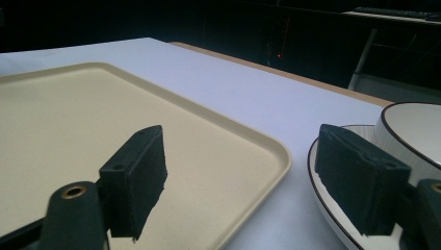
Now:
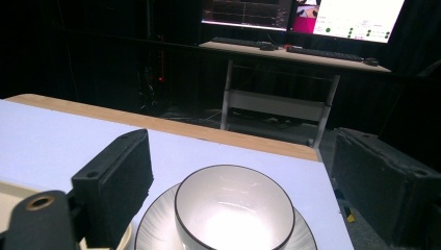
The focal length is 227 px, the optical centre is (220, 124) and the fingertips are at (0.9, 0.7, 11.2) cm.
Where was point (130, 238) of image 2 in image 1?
[290, 167]
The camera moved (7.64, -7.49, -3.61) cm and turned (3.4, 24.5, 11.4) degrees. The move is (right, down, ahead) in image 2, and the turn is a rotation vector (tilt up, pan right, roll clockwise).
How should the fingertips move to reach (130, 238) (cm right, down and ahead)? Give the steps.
In image 1: (290, 167)
Lens distortion: small
Corrected for the turn = (290, 167) rotated by (-3.4, -24.5, -11.4) degrees = (200, 174)
Shift in x = 200 − 130 = 70 px
Pixels from centre = 200 − 220 = -20 px
Depth = (focal length × move right − pixels from centre × move ahead) ÷ shift = (227 × 7.64 − (-20) × (-3.61)) ÷ 70 = (1734.28 − 72.2) ÷ 70 = 1662.08 ÷ 70 = 23.7 cm
Right of the camera = (x − centre x) × depth ÷ focal length = (130 − 220) × 23.7 ÷ 227 = -9.4 cm
Down from the camera = (y − centre y) × depth ÷ focal length = (238 − 124) × 23.7 ÷ 227 = 11.9 cm
From the fingertips = (right, down, depth) − fingertips = (-9.4, 11.9, 23.7) − (0.9, 0.7, 11.2) = (-10.3, 11.2, 12.5) cm
Between the fingers? no
